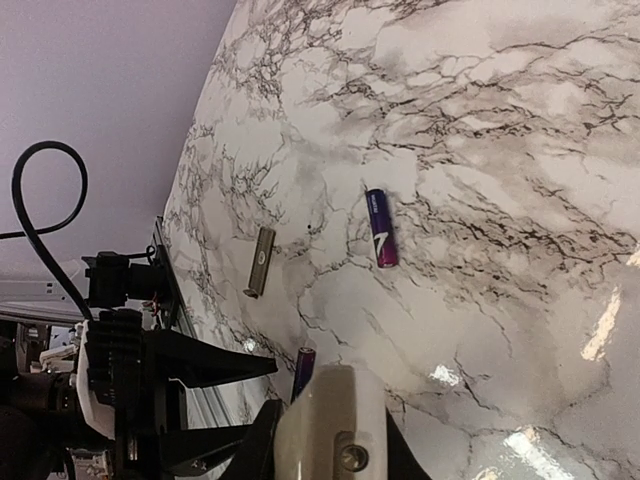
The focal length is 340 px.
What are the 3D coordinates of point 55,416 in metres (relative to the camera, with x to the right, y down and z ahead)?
(-0.164, 0.114, 0.157)

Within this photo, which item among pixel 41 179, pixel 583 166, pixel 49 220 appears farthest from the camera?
pixel 49 220

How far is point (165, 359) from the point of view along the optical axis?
19.3 centimetres

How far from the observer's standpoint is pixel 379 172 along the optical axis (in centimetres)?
19.6

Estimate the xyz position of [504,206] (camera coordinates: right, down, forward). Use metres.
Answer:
(0.082, -0.013, 0.131)

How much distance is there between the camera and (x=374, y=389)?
6.1cm

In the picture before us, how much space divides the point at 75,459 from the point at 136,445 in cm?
321.4

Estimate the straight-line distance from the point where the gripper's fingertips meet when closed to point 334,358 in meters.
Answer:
0.112

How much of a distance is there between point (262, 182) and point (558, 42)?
10.27 inches

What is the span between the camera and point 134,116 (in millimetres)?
596

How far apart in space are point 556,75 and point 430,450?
18.1cm

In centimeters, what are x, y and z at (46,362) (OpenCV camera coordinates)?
(-107.5, 50.6, 104.5)

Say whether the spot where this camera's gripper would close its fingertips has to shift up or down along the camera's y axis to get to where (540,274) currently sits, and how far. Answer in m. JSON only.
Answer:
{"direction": "up", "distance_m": 0.037}

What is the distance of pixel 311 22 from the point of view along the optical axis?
11.52 inches

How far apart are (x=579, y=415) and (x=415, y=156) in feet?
0.478

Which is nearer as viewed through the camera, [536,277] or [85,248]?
[536,277]

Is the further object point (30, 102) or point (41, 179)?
point (41, 179)

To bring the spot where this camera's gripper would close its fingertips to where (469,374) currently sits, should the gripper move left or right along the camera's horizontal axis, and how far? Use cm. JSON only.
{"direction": "right", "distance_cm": 6.6}

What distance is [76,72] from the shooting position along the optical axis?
0.504 meters

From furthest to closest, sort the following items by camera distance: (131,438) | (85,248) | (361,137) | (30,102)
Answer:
(85,248)
(30,102)
(361,137)
(131,438)

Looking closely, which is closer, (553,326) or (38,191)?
(553,326)

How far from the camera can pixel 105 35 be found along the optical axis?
50.2cm

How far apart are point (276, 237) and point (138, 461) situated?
19.4cm

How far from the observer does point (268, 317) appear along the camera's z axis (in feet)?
0.893

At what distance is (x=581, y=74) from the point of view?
10.3 centimetres

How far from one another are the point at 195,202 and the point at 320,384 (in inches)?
18.21

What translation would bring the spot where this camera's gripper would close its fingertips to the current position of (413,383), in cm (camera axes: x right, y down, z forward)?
(4.8, 2.1, 6.1)
